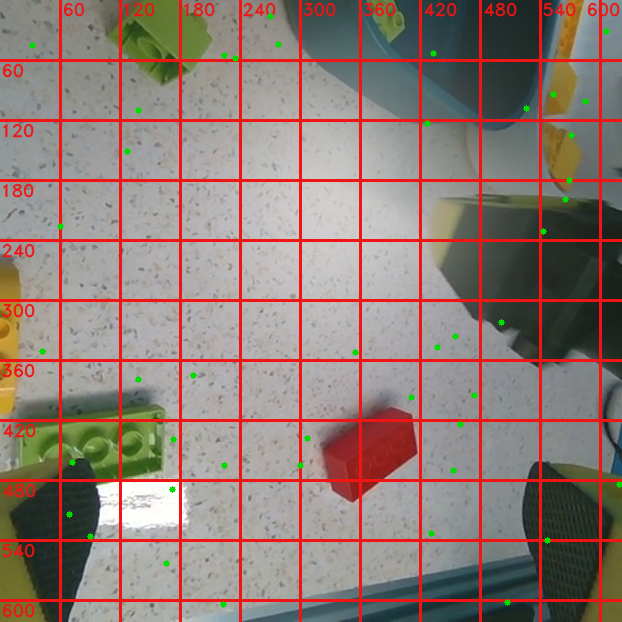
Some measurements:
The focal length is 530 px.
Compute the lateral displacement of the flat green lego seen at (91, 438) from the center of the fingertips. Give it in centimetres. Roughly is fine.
Something like 10 centimetres to the left.
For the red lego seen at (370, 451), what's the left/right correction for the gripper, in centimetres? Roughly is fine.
For the red lego seen at (370, 451): 4 centimetres to the right.
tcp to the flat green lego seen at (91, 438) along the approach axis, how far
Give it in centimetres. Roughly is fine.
Looks like 11 centimetres.
